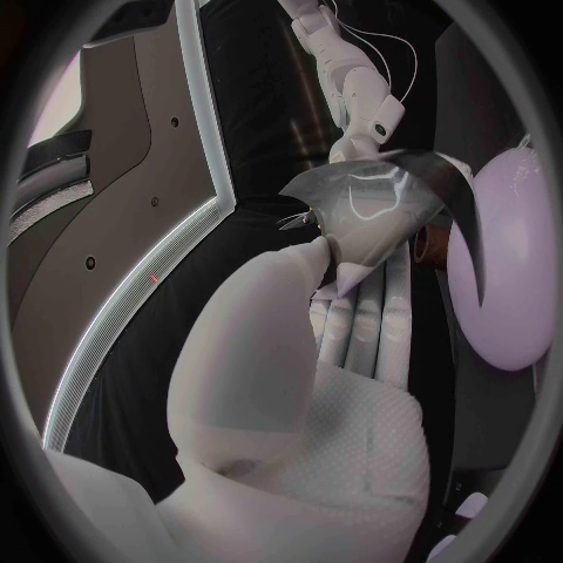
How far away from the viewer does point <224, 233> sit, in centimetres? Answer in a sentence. I'd say 144 cm.
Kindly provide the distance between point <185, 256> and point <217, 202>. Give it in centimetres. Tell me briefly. Just about 57 cm.
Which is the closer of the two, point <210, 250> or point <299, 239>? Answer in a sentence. Point <299, 239> is closer.
